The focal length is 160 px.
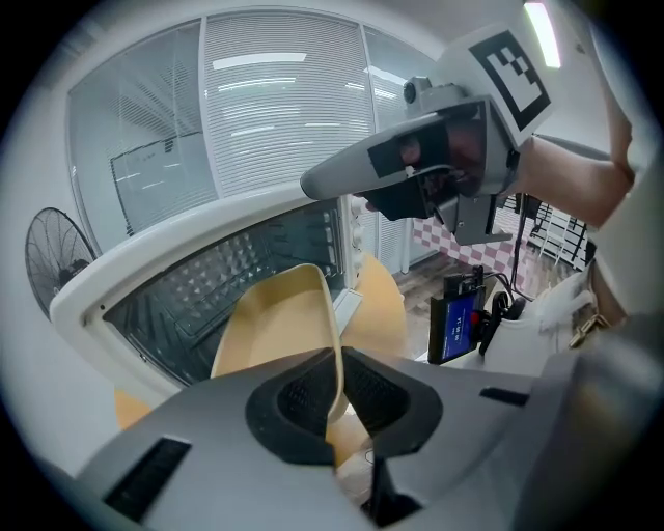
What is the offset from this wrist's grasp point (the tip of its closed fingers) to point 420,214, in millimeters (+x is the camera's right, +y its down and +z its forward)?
(79, -105, 34)

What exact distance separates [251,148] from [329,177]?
0.948 meters

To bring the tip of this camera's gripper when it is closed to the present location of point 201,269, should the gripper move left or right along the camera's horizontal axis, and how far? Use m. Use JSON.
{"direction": "left", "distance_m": 0.301}

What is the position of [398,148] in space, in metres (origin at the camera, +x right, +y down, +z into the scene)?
(0.039, -0.071, 0.079)

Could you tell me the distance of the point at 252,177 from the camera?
0.767 metres

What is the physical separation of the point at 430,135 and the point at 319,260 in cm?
32.2

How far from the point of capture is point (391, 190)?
0.132 meters

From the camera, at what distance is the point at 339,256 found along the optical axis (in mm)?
334

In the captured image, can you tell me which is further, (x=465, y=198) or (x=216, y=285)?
(x=216, y=285)

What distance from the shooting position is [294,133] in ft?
2.426

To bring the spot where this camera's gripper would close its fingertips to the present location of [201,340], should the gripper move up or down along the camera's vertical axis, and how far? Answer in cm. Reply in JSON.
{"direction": "down", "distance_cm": 11.1}

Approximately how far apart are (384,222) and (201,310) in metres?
1.351

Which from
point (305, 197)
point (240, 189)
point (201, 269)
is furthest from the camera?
point (240, 189)

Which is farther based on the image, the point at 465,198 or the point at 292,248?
the point at 292,248

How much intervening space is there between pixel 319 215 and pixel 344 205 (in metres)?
0.057

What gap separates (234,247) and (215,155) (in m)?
0.730

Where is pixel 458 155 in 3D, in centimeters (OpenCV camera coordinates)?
(8.3, -7.4, 7.6)

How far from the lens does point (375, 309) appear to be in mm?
341

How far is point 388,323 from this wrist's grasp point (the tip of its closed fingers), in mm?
236

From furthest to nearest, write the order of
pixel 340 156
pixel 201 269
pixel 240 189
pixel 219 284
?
pixel 240 189 > pixel 219 284 > pixel 201 269 > pixel 340 156

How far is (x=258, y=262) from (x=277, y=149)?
0.747 meters

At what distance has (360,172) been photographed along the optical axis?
0.093 metres

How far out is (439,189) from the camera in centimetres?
12.2

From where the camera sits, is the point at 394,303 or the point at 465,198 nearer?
the point at 465,198

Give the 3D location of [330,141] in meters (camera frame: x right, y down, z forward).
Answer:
(-0.031, -0.789, 0.846)

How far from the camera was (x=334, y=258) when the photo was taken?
0.343 metres

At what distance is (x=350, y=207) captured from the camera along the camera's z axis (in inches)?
11.29
